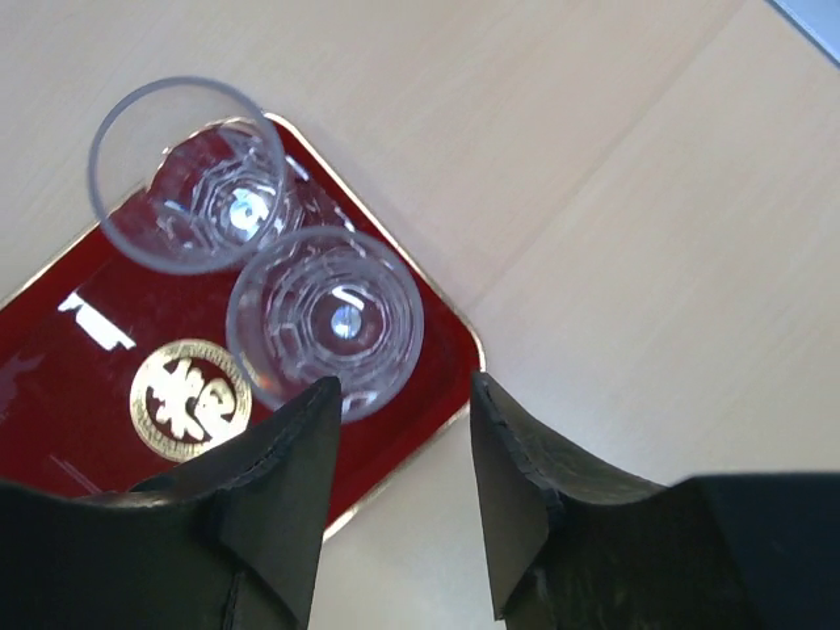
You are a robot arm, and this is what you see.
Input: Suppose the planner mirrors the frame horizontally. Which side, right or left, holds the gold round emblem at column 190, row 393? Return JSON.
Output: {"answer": "right"}
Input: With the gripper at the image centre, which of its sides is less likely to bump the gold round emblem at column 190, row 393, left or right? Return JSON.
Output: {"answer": "right"}
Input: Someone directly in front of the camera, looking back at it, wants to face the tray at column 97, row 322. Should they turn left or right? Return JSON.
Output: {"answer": "right"}
